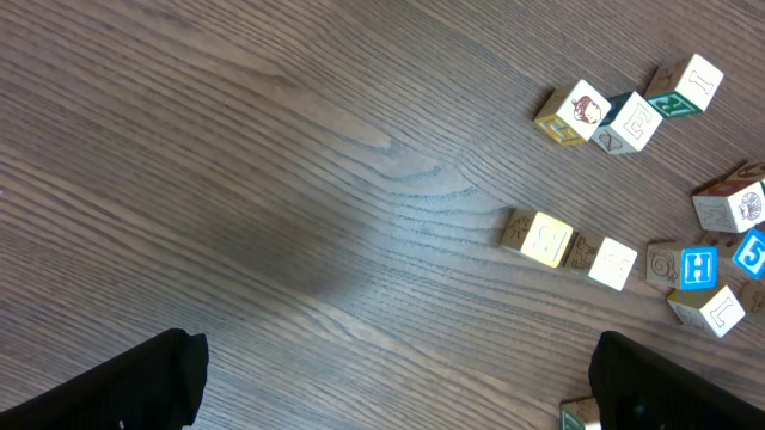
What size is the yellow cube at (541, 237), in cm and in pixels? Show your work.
Real size ≈ 4.2 cm
Endpoints: (508, 223), (566, 248)
Apparent size = √((566 - 508)² + (248 - 223)²) = 63 px
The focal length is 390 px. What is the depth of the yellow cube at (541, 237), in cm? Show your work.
Distance = focal length · real size / apparent size = 390 · 4.2 / 63 = 26.0 cm
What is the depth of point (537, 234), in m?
0.261
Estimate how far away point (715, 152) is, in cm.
31.9
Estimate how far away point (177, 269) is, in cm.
25.1
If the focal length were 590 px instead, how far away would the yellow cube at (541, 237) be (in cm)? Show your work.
Distance = focal length · real size / apparent size = 590 · 4.2 / 63 = 39.3 cm
